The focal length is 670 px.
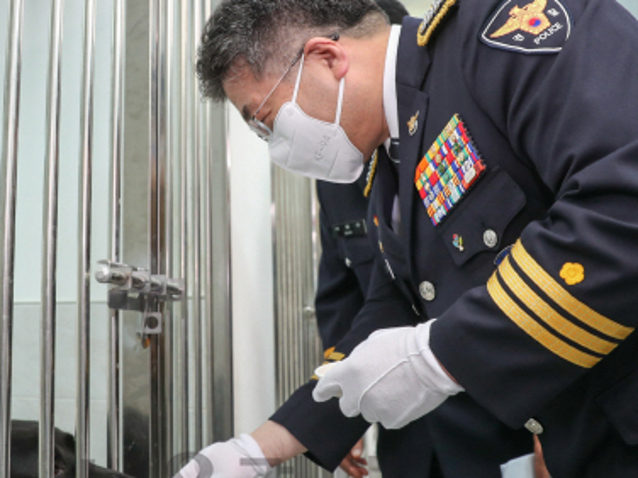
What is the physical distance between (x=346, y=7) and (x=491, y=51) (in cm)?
34

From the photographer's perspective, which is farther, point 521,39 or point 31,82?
point 31,82

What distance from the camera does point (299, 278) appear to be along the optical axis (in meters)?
2.64

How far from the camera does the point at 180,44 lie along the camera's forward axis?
1472 millimetres

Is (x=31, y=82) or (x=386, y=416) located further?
(x=31, y=82)

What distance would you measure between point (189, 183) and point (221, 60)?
409 mm

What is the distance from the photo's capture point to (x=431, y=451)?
150 cm

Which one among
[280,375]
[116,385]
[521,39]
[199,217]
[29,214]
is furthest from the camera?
[280,375]

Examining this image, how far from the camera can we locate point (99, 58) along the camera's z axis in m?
1.95

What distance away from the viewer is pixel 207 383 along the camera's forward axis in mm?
1522

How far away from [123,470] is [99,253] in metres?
0.92

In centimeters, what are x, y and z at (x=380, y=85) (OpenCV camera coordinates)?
(10, -25, 111)

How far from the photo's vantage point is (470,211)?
3.03 feet

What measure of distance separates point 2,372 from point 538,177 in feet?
2.42

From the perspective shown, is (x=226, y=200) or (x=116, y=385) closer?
(x=116, y=385)

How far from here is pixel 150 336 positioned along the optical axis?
121 cm

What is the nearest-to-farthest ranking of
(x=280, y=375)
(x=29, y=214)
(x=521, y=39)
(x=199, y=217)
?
(x=521, y=39) → (x=199, y=217) → (x=29, y=214) → (x=280, y=375)

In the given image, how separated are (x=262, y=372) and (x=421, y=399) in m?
1.10

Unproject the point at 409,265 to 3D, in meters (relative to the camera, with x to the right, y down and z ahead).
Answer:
(0.14, 0.04, 1.08)

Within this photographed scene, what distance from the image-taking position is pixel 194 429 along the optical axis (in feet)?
4.85

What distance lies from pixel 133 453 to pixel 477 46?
89cm

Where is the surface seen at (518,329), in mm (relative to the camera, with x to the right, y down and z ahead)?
(214, 98, 776)

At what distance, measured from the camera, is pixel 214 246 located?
63.2 inches
